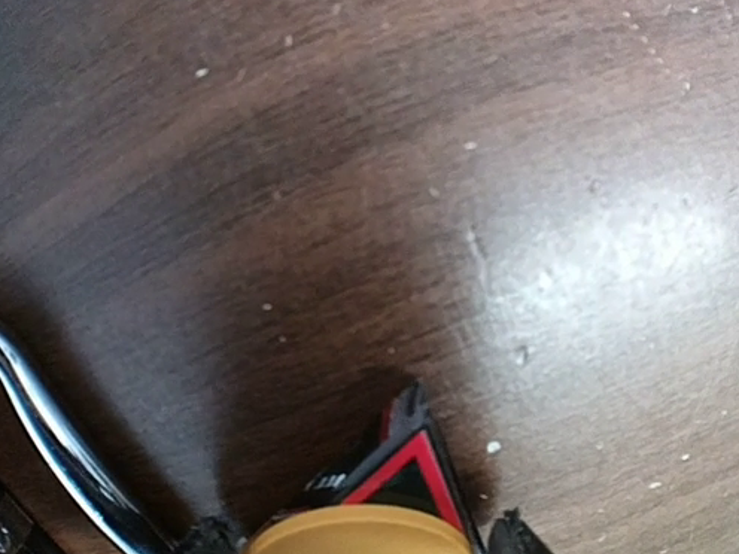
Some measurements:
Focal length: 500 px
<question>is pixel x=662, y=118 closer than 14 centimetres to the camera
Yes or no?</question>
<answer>Yes</answer>
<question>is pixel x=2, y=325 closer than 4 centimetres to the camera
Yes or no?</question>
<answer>No</answer>
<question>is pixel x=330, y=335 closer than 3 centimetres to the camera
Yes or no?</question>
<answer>No</answer>
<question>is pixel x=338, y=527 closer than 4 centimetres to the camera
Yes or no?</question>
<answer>No</answer>
